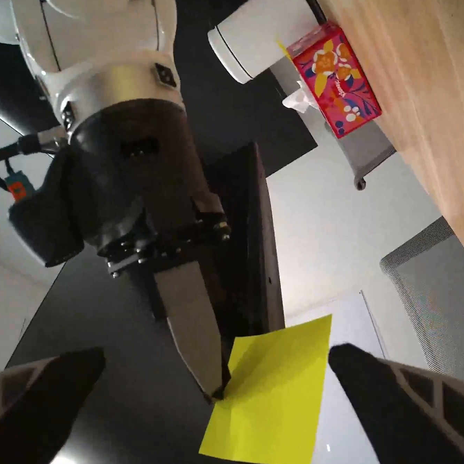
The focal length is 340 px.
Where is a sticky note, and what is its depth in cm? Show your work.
Pixel: (272, 400)
Edge pixels: (253, 463), (291, 326)
Span in pixels = √((291 − 253)² + (463 − 326)²) = 142 px
Actual span ≈ 7.5 cm
Depth = focal length × actual span / span in pixels = 340 × 7.5 / 142 = 18.0 cm
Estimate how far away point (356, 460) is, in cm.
212.4
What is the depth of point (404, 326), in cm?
237.9
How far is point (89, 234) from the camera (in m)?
0.184
